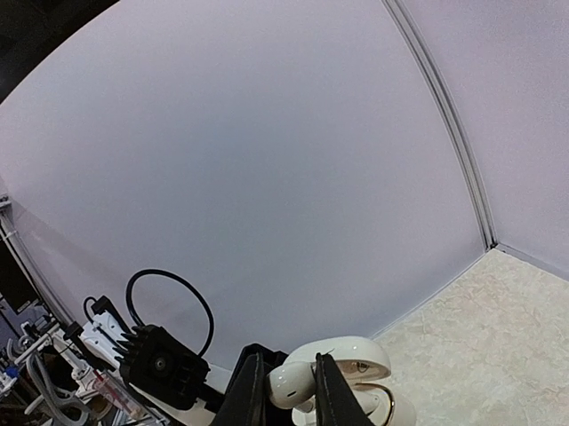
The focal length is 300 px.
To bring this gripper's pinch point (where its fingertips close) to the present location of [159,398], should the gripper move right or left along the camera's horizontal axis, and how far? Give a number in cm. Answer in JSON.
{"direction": "left", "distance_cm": 7.0}

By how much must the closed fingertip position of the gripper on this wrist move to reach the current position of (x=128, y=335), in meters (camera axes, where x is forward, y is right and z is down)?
(0.048, -0.087, 0.015)

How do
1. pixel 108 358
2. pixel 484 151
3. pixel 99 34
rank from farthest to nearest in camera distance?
pixel 484 151, pixel 99 34, pixel 108 358

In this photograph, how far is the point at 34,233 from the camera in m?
0.53

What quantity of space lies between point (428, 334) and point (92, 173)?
2.544 feet

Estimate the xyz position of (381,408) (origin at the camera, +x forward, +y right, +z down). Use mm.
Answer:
(86, 33, 69)

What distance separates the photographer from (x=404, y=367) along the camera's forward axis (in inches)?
20.38

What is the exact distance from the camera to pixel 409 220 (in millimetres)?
657

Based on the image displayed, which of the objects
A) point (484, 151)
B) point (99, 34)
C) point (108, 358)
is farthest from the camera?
point (484, 151)

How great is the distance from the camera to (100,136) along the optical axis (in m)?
0.52

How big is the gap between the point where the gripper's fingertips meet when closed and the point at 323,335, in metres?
0.64

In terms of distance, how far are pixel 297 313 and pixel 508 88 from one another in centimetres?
63.5

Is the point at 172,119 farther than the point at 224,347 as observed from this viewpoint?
No

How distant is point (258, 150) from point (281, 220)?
14.7 cm

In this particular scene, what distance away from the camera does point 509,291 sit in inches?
20.07

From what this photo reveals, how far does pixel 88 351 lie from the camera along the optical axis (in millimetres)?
356

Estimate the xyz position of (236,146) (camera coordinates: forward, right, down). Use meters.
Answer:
(0.568, -0.095, -0.124)

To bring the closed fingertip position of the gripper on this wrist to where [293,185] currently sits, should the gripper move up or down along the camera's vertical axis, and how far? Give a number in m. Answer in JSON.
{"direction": "up", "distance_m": 0.104}

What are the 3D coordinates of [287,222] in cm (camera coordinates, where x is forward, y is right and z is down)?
(61.3, 0.4, 2.1)

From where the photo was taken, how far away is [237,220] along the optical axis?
0.60 metres

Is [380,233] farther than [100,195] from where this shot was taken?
Yes

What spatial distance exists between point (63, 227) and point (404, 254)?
77.7cm

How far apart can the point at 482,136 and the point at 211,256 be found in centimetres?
63.6

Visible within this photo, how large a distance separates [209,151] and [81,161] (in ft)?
0.91

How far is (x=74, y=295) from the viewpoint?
0.57m

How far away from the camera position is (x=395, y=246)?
0.66m
